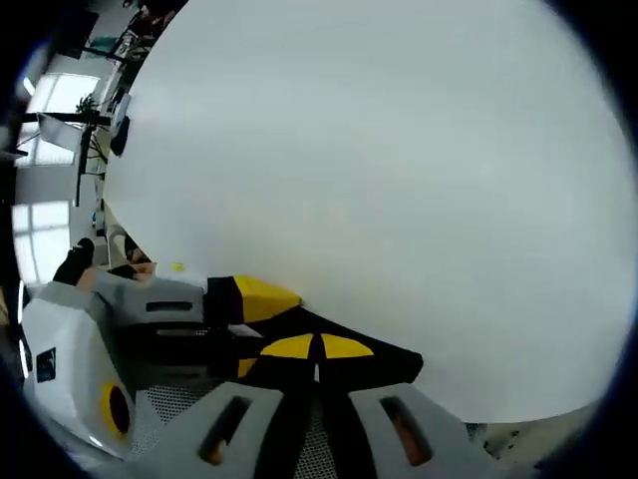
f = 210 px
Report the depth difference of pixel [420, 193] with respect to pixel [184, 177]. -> -76mm
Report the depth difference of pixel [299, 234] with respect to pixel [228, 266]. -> -28mm
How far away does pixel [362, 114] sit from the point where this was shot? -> 123mm
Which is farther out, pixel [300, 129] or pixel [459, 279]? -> Pixel [300, 129]
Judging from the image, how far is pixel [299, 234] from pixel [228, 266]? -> 78mm
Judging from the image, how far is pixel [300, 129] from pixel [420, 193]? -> 95mm
